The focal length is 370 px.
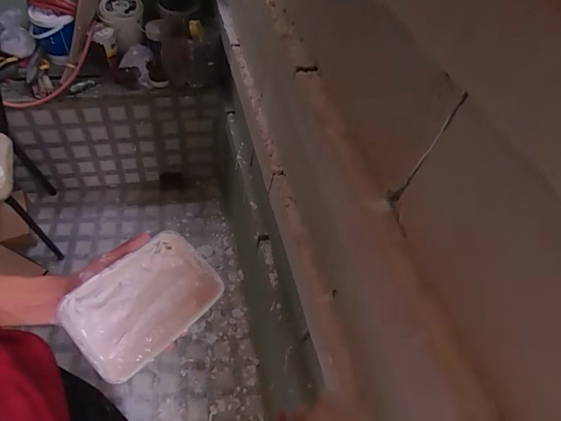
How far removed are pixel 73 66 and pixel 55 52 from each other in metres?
0.090

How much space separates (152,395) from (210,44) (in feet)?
4.436

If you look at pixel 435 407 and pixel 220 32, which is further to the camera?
pixel 220 32

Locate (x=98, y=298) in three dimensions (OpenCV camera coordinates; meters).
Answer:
(-0.225, 0.108, 0.424)

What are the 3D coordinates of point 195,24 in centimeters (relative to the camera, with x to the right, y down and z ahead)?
(-33.8, -72.6, 140.0)

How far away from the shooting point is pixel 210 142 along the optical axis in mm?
1750

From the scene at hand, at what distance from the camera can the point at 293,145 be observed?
0.650 metres

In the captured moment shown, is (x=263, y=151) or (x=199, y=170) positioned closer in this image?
(x=263, y=151)

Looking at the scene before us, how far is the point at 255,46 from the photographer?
1.230m

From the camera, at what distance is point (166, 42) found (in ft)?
4.590

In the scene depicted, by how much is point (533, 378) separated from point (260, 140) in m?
0.774

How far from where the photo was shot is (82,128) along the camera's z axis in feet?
4.827

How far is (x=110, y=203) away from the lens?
171.1cm

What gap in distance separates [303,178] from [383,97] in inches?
7.65

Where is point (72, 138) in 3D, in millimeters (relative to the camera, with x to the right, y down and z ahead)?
(-917, -316, 1498)

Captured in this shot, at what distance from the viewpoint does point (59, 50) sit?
54.73 inches

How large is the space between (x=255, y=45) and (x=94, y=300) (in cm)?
106.7

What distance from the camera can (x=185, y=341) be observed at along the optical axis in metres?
1.405

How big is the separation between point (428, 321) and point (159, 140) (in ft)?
5.008

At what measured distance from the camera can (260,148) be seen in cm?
101.0

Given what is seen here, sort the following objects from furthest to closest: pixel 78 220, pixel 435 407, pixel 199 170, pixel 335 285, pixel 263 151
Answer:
pixel 199 170 → pixel 78 220 → pixel 263 151 → pixel 335 285 → pixel 435 407

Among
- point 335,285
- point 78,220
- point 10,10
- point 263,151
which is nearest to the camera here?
point 335,285

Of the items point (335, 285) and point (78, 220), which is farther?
point (78, 220)
